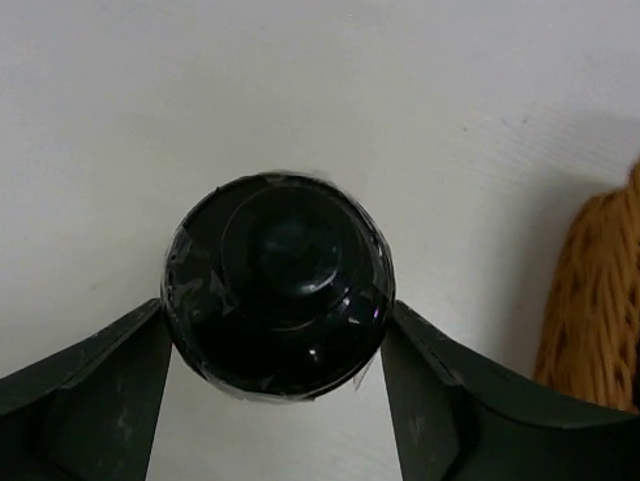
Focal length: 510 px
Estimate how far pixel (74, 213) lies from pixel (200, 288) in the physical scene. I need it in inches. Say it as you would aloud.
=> Six inches.
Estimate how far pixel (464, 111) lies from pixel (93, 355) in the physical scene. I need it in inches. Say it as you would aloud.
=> Nine inches.
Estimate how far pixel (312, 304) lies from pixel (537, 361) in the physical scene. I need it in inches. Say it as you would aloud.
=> Seven inches.
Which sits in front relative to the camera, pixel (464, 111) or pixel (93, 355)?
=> Pixel (93, 355).
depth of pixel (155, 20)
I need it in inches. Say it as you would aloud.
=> Eleven inches.
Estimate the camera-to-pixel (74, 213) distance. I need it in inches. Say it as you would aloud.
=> Ten inches.
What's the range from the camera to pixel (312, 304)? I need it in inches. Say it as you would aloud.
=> Four inches.
